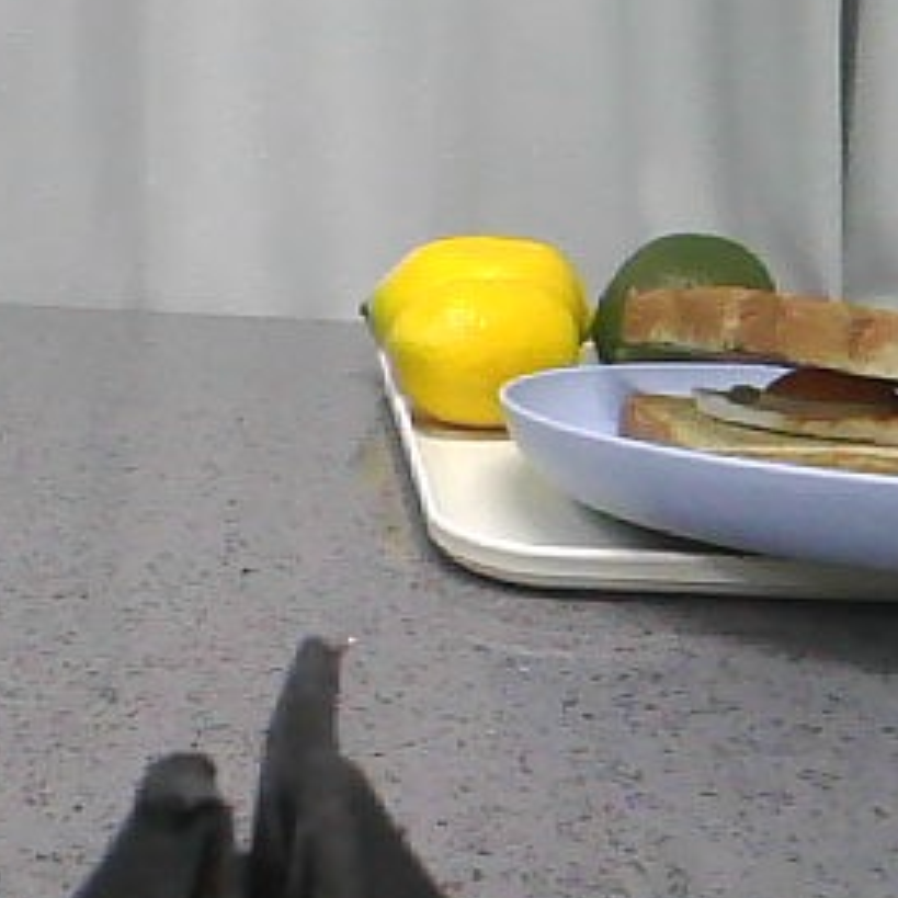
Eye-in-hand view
Q1. Not the length, the width: how wide is the lemon at (472,333)?
A) 26.3 centimeters
B) 13.6 centimeters
C) 7.1 centimeters
D) 3.7 centimeters
A1. C)

